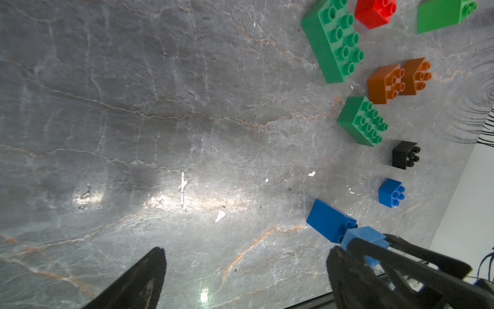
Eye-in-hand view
(1) What's the z-distance of the orange-brown brick at pixel <385, 84> from the camera? Answer in m. Roughly is fine.
Solution: 0.20
(2) Need to align with the long green brick at pixel <328, 23>: what's my horizontal and vertical correction? Answer in m. Roughly is fine. Count left and down as positive.
Solution: -0.07, -0.11
(3) Does the end effector need a leftward or rightward shift to align with the small blue brick at pixel <332, 222>?
Solution: right
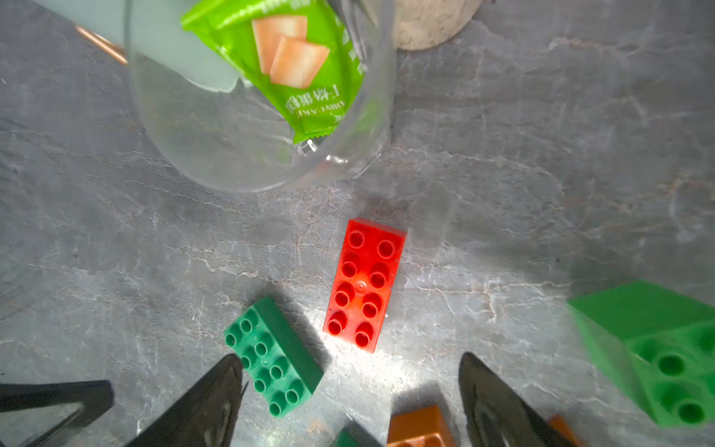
(4) What's the z-distance of the long green brick at pixel <281, 367> from the camera? Answer in m. Roughly is fine.
Solution: 0.15
(5) Need to align with the orange brick at pixel <418, 429>: what's my horizontal and vertical correction? Answer in m. Roughly is fine. Positive means left and down.
Solution: -0.04, 0.07
(6) Does the end effector need a leftward or rightward shift to align with the long green brick at pixel <281, 367>?
Solution: left
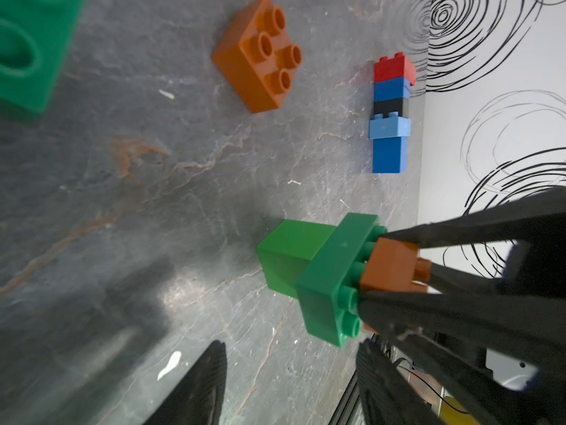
(7) What's the z-distance of the green square brick at pixel <291, 245> from the camera? Answer in m. Roughly is fine.
Solution: 0.13
(8) Need to align with the top orange-brown brick at pixel <256, 56>: what's my horizontal and vertical correction? Answer in m. Roughly is fine. Positive means left and down.
Solution: 0.01, -0.10
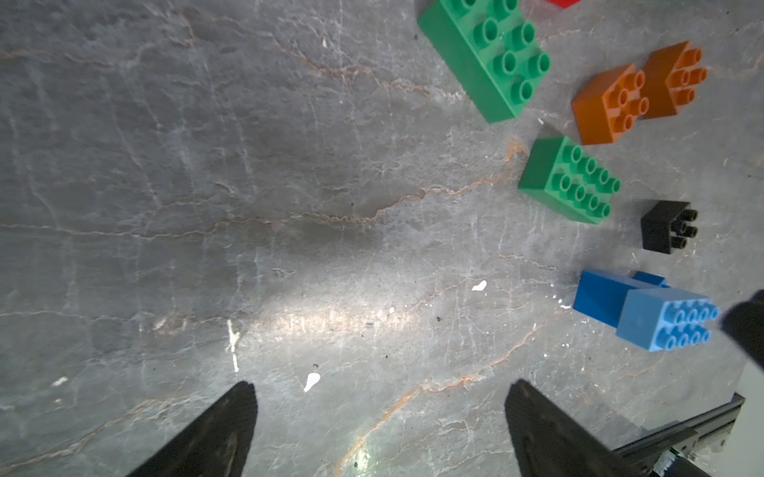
(9) What's the z-distance of the small blue brick at pixel <664, 315> from the camera? Answer in m. Roughly is fine.
Solution: 0.16
(10) Need to align with the long green brick at pixel <481, 35>: what's my horizontal and vertical correction? Answer in m. Roughly is fine. Use signs: + is left and down.
Solution: -0.04, -0.11
